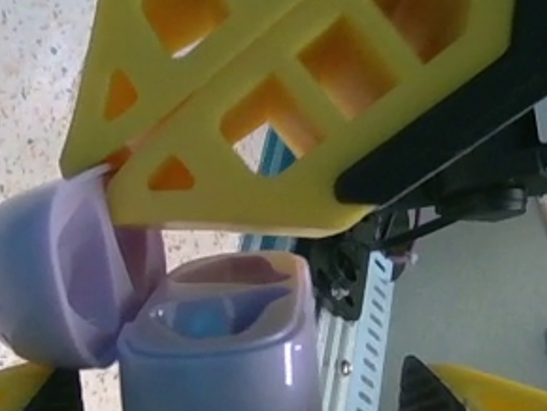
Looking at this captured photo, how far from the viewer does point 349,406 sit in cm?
48.7

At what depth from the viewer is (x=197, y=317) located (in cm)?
8.6

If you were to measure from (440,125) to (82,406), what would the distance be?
0.056 metres

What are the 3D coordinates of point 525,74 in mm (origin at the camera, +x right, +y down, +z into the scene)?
(27, -14, 80)

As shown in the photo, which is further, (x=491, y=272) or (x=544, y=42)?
(x=491, y=272)

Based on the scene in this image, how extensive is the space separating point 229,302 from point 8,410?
2.7 cm

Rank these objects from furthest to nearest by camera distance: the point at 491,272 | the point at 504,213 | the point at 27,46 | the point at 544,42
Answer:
the point at 491,272 → the point at 504,213 → the point at 27,46 → the point at 544,42

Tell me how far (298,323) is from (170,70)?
0.034 metres

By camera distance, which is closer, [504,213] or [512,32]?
[512,32]

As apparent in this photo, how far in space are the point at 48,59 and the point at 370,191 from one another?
0.890ft

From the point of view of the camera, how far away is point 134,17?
0.296 ft

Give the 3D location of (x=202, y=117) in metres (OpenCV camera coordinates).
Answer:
(-0.009, -0.011, 0.090)

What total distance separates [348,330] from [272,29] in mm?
427

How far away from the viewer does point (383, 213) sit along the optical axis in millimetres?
521

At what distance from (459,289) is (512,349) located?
129mm

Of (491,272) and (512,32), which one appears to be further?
(491,272)

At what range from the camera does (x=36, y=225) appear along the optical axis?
8.0 cm

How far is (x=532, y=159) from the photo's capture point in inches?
16.20

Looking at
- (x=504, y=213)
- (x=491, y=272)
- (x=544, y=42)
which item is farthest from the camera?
(x=491, y=272)

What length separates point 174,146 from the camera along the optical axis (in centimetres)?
9.1

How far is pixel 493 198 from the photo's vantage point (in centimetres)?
43.0

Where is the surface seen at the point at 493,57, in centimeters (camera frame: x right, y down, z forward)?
(2.4, -1.6, 8.0)

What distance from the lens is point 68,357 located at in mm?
84
